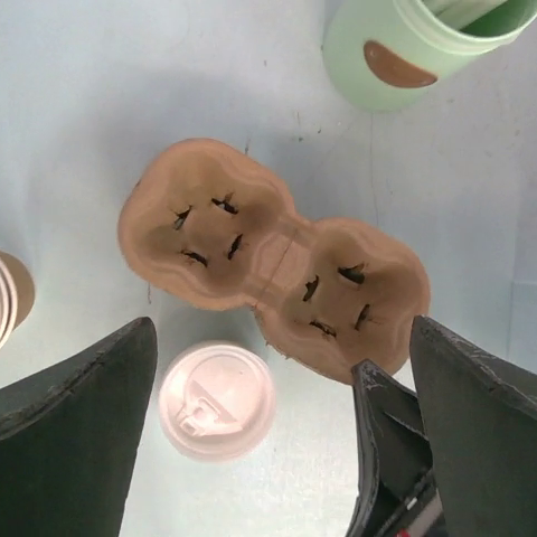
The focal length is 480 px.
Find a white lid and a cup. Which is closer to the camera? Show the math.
White lid: at (217, 392), depth: about 38.8 cm
Cup: at (392, 50), depth: about 32.5 cm
Comparison: 32.5 < 38.8
Closer: cup
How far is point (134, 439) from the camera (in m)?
0.126
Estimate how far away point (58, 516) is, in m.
0.085
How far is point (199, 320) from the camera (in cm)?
41.0
